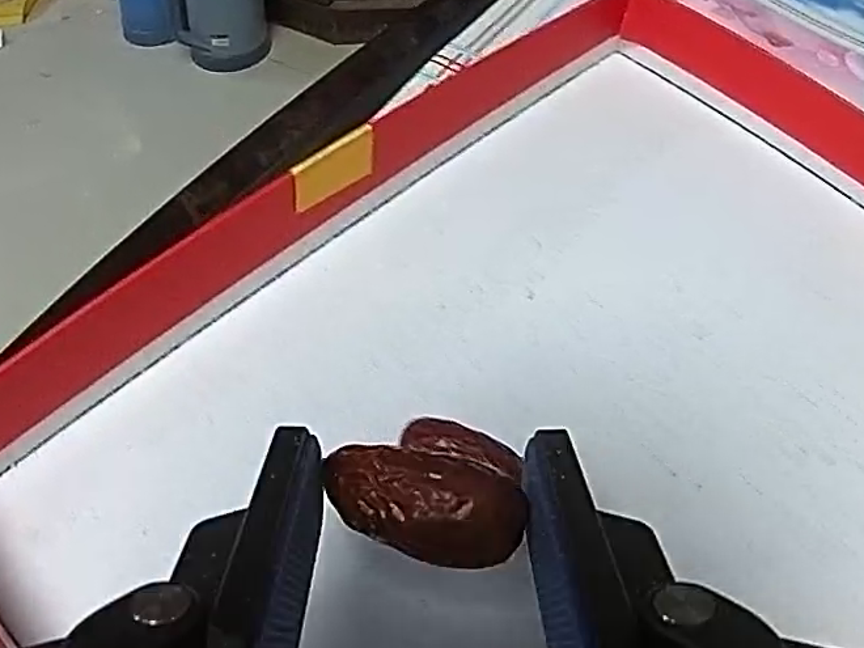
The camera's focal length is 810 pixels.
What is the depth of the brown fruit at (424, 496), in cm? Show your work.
True size ~ 1.6 cm
Endpoints: (412, 557), (433, 454)
Size in the image = sqrt((433 - 412)**2 + (557 - 454)**2) = 105 px
Distance from the camera = focal length * true size / size in the image = 810 * 1.6 / 105 = 12.3 cm
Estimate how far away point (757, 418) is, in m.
0.175
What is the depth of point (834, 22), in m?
0.314
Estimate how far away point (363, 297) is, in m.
0.191
